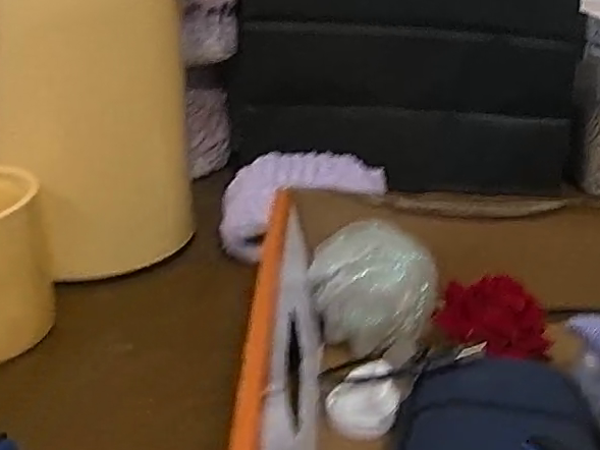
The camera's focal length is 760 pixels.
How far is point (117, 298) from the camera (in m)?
0.419
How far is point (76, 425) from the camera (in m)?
0.318
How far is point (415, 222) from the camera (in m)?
0.378
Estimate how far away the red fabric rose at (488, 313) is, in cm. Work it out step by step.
Actual span ≈ 5.3 cm
Endpoints: (439, 309), (547, 320)
Apparent span = √((547 - 439)² + (320 - 309)²) = 109 px
Depth = focal length · actual span / apparent span = 760 · 5.3 / 109 = 37.0 cm
